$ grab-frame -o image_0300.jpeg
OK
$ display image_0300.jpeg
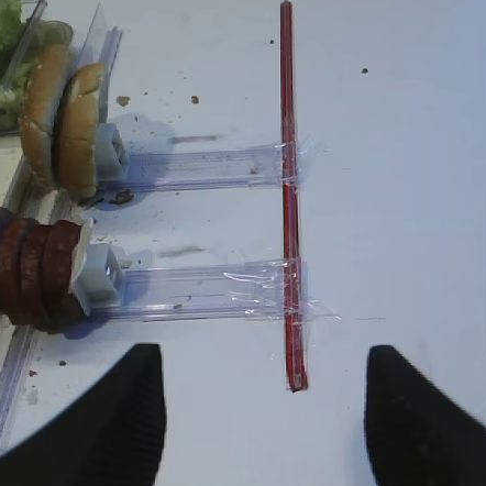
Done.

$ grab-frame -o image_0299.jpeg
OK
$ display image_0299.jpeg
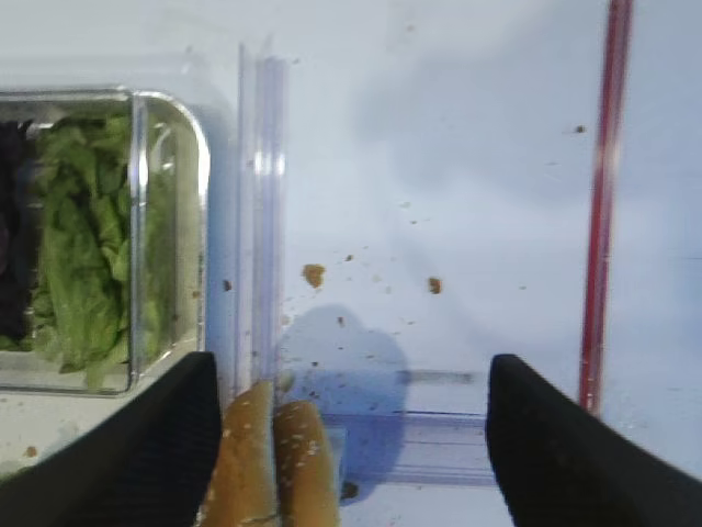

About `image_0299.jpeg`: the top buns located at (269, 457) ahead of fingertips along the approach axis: 5.8 centimeters.
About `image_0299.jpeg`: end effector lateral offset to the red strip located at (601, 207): 12.3 centimeters to the right.
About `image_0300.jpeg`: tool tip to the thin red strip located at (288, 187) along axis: 27.9 centimeters.
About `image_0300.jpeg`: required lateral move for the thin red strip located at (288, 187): Right.
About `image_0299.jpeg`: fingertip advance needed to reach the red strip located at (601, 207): 15.3 centimeters.
